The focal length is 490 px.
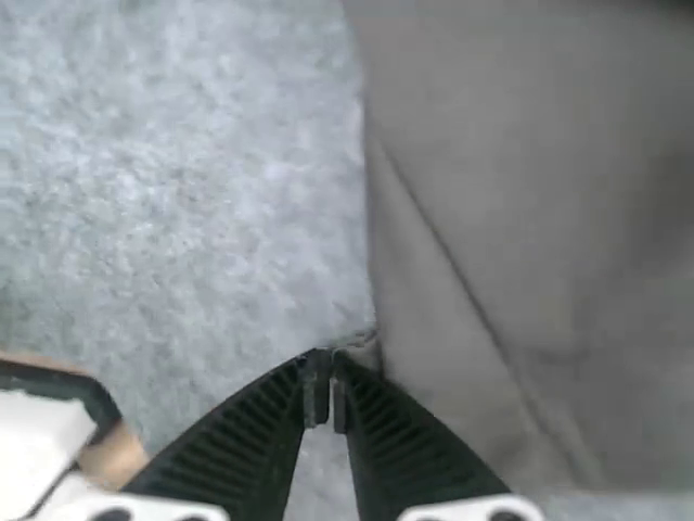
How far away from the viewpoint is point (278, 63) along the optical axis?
0.11m

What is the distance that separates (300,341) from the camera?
0.455 feet

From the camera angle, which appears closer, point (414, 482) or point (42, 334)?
point (414, 482)

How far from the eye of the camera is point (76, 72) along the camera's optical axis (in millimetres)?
108

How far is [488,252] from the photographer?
126 millimetres

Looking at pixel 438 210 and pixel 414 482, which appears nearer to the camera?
pixel 414 482

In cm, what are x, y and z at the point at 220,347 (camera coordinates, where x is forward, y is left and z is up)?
(13.8, 3.4, -2.6)

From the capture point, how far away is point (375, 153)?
0.12m

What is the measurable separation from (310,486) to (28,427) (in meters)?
0.09

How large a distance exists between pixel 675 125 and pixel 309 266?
9.3 cm

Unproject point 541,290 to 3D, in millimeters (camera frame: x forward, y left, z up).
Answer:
(129, -52, -9)

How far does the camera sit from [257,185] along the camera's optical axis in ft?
0.39

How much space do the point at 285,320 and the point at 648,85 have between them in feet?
0.34

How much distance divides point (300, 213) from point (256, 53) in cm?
3.8

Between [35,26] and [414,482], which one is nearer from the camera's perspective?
[414,482]

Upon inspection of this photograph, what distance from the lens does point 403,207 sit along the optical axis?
0.12 metres

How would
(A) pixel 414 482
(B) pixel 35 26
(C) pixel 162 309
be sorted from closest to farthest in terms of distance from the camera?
1. (A) pixel 414 482
2. (B) pixel 35 26
3. (C) pixel 162 309

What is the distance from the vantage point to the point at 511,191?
12.1 centimetres

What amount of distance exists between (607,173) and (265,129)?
0.08 metres

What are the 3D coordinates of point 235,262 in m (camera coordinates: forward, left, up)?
(0.128, 0.027, -0.002)

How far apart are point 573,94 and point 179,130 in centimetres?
9.0

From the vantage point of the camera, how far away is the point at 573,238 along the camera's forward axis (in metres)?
0.13

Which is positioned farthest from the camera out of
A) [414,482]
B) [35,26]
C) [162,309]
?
[162,309]
